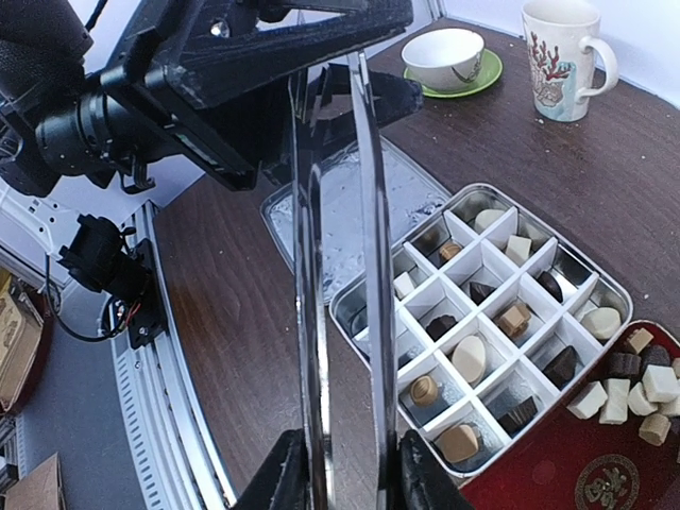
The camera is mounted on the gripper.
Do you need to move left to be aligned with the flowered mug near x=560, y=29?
No
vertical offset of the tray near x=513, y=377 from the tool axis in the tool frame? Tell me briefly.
Move 10.2 cm down.
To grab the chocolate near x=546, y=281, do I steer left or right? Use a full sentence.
In the photo, the chocolate near x=546, y=281 is found to the right of the gripper.
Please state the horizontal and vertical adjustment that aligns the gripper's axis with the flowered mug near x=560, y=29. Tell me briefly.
Move 21.6 cm to the right and 18.5 cm up.
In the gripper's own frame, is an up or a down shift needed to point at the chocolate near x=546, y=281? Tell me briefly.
It's down in the gripper's frame.
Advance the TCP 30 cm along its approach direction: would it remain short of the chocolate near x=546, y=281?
No
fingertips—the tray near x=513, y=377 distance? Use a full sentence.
The separation between the fingertips and the tray near x=513, y=377 measures 20.8 cm.
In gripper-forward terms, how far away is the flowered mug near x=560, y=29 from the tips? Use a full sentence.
The remaining forward travel before the fingers are even with the flowered mug near x=560, y=29 is 27.8 cm.
